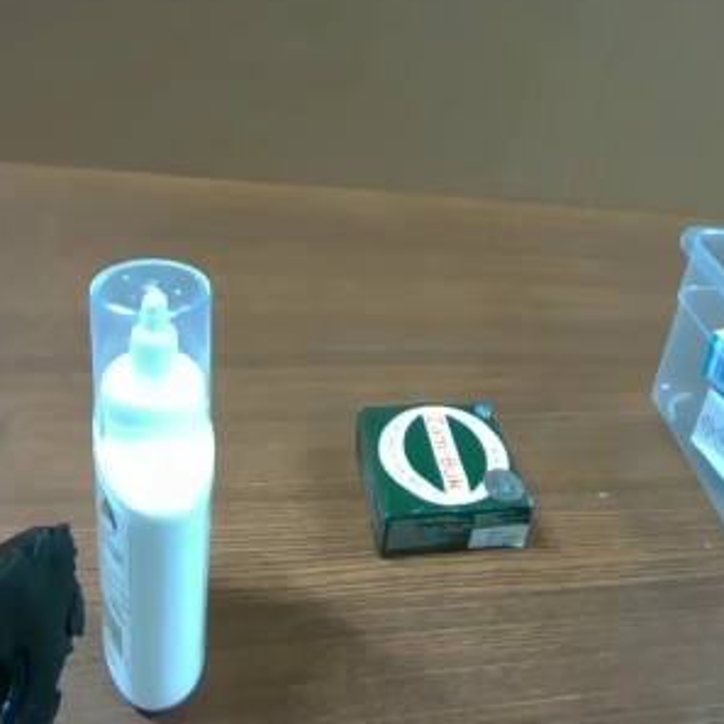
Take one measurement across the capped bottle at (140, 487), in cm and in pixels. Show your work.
Actual span ≈ 2.9 cm
Endpoints: (96, 488), (213, 486)
Span in pixels = √((213 - 96)² + (488 - 486)²) = 117 px
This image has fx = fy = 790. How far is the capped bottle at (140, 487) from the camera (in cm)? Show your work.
Depth = focal length × actual span / span in pixels = 790 × 2.9 / 117 = 19.6 cm
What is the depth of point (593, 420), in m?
0.409
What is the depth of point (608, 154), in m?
0.639
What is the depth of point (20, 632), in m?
0.083
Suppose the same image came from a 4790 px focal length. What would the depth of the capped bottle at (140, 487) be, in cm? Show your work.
Depth = focal length × actual span / span in pixels = 4790 × 2.9 / 117 = 118.7 cm
